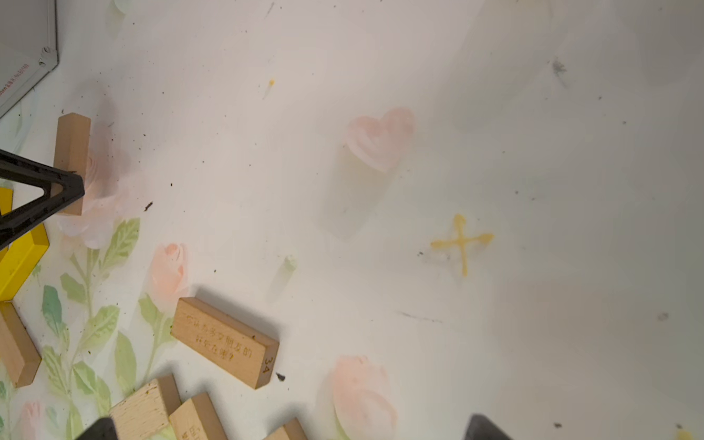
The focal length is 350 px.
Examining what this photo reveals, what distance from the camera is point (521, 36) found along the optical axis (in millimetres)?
186

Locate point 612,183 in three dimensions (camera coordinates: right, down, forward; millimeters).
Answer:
(104, -14, 167)

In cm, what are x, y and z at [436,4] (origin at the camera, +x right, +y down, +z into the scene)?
(4.3, -10.7, 20.3)

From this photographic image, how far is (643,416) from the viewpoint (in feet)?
0.506

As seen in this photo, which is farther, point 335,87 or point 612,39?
point 335,87

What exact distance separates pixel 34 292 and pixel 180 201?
8.79 inches

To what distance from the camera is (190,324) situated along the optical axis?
0.216 metres

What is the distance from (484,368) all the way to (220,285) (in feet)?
0.526

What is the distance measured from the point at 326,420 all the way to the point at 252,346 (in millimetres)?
55

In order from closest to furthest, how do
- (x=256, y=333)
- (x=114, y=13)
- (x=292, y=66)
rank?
(x=256, y=333) → (x=292, y=66) → (x=114, y=13)

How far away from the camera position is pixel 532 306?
0.170 m

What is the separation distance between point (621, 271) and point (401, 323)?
0.296ft

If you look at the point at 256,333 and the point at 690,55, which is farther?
the point at 256,333

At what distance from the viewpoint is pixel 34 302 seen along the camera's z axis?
311mm

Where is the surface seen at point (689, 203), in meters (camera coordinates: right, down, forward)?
(0.124, -0.006, 0.159)

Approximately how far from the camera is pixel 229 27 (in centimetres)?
25.7

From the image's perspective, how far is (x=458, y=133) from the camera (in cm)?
19.0

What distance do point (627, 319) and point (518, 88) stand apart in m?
0.102

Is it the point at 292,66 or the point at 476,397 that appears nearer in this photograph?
the point at 476,397

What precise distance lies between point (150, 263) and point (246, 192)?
0.340 ft

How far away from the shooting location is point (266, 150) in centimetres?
23.0

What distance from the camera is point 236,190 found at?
0.235m

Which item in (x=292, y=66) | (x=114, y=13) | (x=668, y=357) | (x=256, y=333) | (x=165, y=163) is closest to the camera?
(x=668, y=357)
